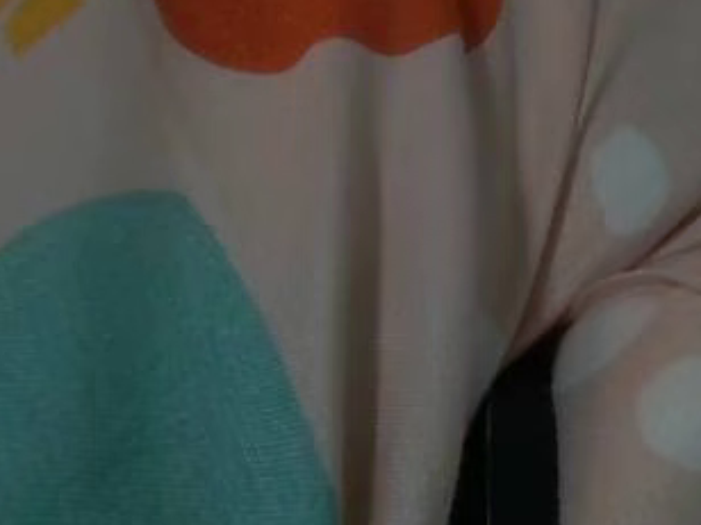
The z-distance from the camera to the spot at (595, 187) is 9.8 centimeters.
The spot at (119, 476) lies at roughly 7.4 centimeters from the camera.
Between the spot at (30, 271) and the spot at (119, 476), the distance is 1.8 centimeters.
